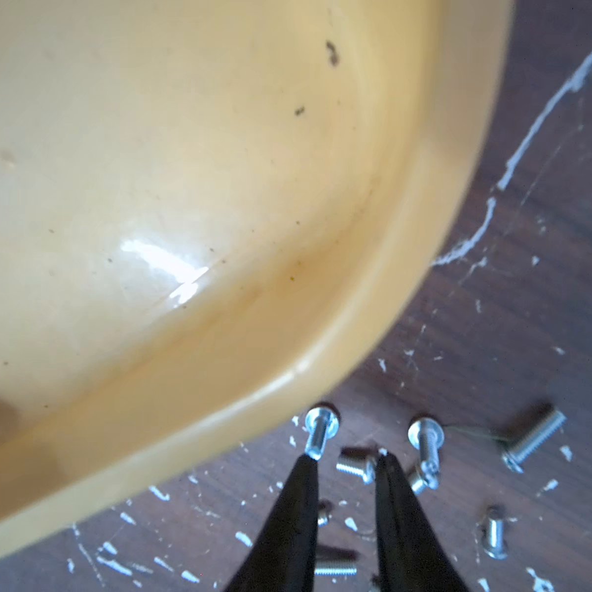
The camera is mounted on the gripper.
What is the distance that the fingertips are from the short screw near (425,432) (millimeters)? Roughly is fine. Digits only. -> 33
